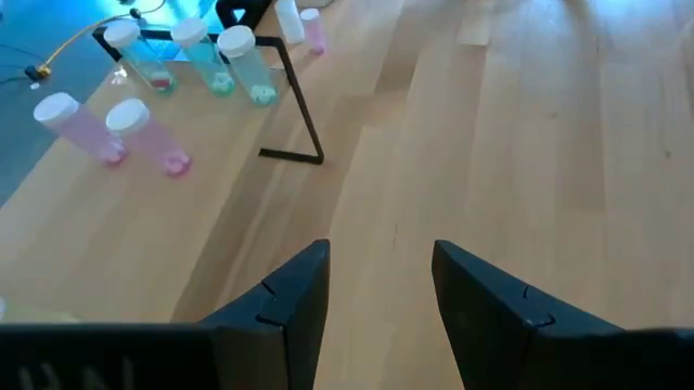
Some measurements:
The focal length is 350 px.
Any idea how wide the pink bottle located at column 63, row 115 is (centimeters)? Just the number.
2.6
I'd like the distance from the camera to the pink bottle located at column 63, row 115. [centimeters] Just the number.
24.7
